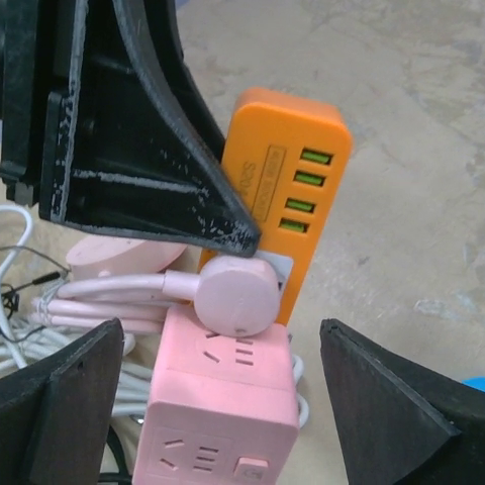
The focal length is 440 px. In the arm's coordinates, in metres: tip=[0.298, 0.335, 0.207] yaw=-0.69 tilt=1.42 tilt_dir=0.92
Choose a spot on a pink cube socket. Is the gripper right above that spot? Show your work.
Pink cube socket: at (219, 405)
Spot straight below the gripper: (250, 365)
Gap right in the picture ≈ -0.009 m
Gap up in the picture ≈ -0.019 m
Picture right, in the arm's axes = (cos(yaw), sin(yaw)) = (cos(-0.69), sin(-0.69)) = (0.771, -0.637)
Picture up, in the arm's axes = (-sin(yaw), cos(yaw)) = (0.637, 0.771)
Move = gap right * picture right + gap up * picture up = -0.009 * (0.771, -0.637) + (-0.019) * (0.637, 0.771) = (-0.019, -0.009) m
New position = tip + move = (0.298, 0.335) + (-0.019, -0.009) = (0.279, 0.326) m
Distance to move = sqrt((-0.019)^2 + (-0.009)^2) = 0.021 m
Lined up (within 0.02 m)? 0.021 >= 0.02, so no
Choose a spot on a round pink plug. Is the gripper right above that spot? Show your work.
Round pink plug: at (236, 295)
Spot straight below the gripper: (250, 365)
Gap right in the picture ≈ -0.001 m
Gap up in the picture ≈ 0.025 m
Picture right, in the arm's axes = (cos(yaw), sin(yaw)) = (cos(-0.69), sin(-0.69)) = (0.771, -0.637)
Picture up, in the arm's axes = (-sin(yaw), cos(yaw)) = (0.637, 0.771)
Move = gap right * picture right + gap up * picture up = -0.001 * (0.771, -0.637) + 0.025 * (0.637, 0.771) = (0.015, 0.020) m
New position = tip + move = (0.298, 0.335) + (0.015, 0.020) = (0.313, 0.355) m
Distance to move = sqrt(0.015^2 + 0.020^2) = 0.025 m
Lined up (within 0.02 m)? 0.025 >= 0.02, so no
